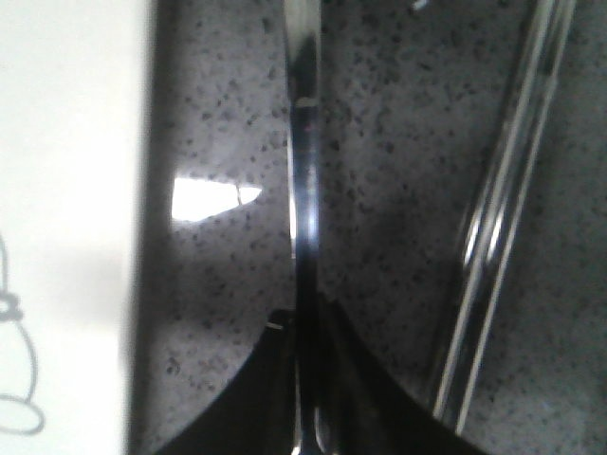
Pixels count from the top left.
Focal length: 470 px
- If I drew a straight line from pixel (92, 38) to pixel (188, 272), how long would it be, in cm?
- Estimated: 6.4 cm.
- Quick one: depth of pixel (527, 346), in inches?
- Looks like 5.3 in.
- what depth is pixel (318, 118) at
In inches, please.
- Roughly 4.7 in from the viewpoint.
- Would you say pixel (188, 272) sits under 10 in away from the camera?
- Yep
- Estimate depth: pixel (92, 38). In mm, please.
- Close to 114 mm.
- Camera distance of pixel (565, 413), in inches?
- Roughly 5.6 in from the viewpoint.
